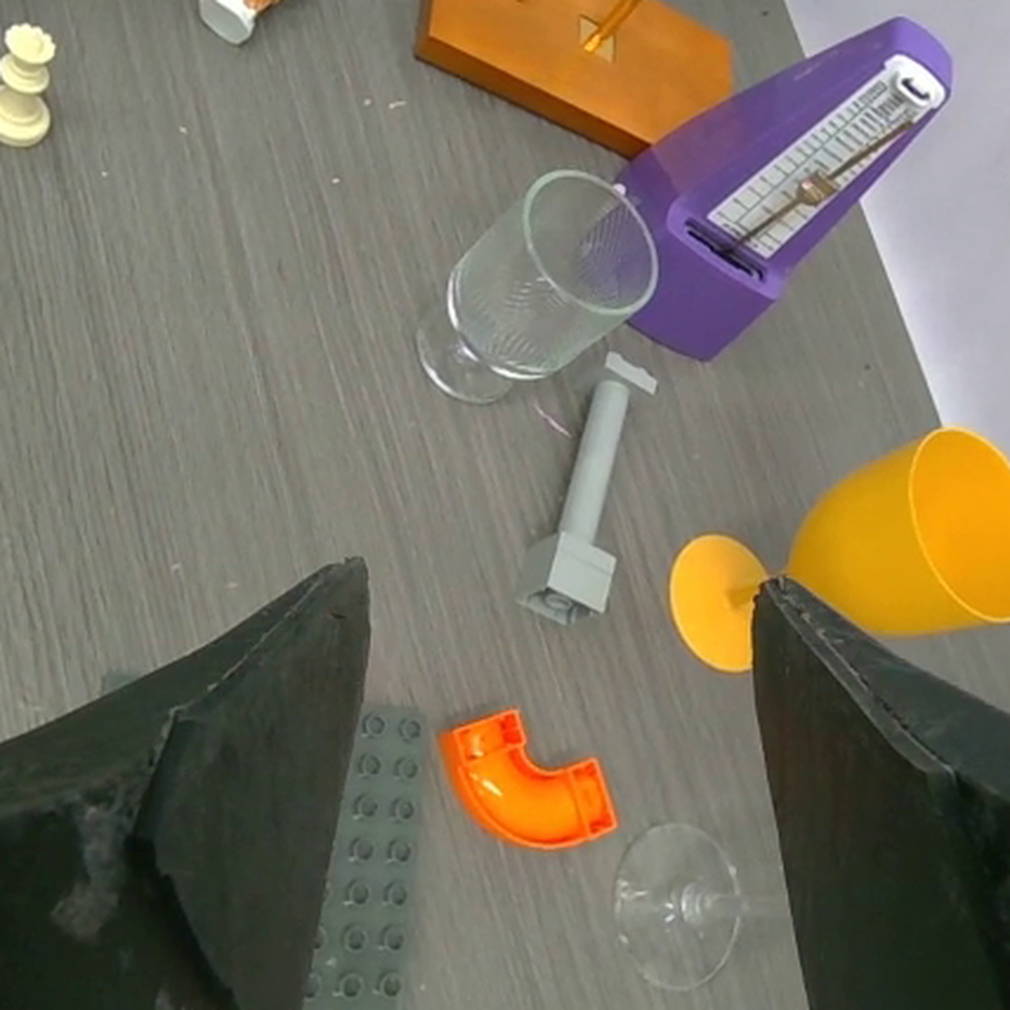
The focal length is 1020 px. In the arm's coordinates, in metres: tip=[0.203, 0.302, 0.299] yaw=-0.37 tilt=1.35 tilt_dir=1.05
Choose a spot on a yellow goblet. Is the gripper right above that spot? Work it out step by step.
Yellow goblet: pixel (919, 551)
Going straight down, the gripper lands at: (136, 789)
Error right in the image ≈ 0.243 m
Error up in the image ≈ 0.090 m
Image right, in the arm's axes = (cos(yaw), sin(yaw)) = (cos(-0.37), sin(-0.37)) = (0.932, -0.362)
Image up, in the arm's axes = (-sin(yaw), cos(yaw)) = (0.362, 0.932)
Move = error right × image right + error up × image up = 0.243 × (0.932, -0.362) + 0.090 × (0.362, 0.932) = (0.259, -0.004) m
New position = tip + move = (0.203, 0.302) + (0.259, -0.004) = (0.462, 0.298) m
Length of the move = √(0.259² + (-0.004)²) = 0.259 m
Lined up (within 0.02 m)? 0.259 ≥ 0.02, so no
